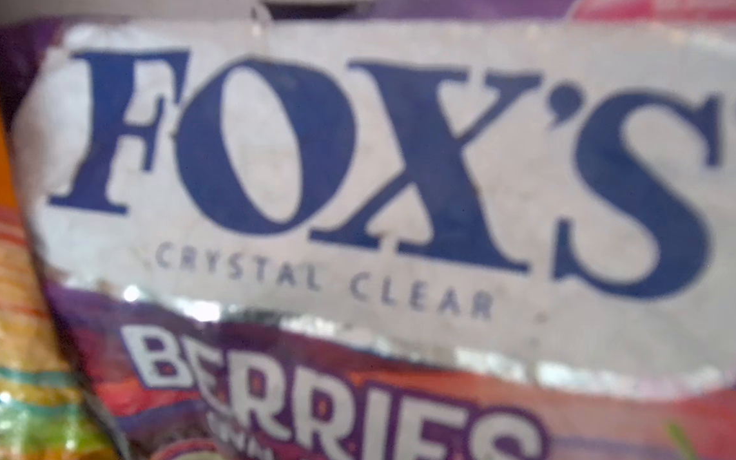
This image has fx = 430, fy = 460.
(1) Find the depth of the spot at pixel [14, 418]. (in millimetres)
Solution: 65 mm
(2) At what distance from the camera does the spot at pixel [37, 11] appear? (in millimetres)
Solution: 75 mm
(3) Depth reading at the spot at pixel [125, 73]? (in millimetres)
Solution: 68 mm
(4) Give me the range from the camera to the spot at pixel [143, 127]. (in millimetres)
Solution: 66 mm
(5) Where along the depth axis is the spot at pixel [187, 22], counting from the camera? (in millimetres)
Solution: 72 mm
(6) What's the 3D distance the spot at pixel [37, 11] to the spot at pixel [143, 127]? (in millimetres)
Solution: 30 mm
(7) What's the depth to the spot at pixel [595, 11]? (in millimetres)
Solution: 72 mm
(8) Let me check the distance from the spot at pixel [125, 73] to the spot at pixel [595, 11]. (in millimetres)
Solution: 71 mm
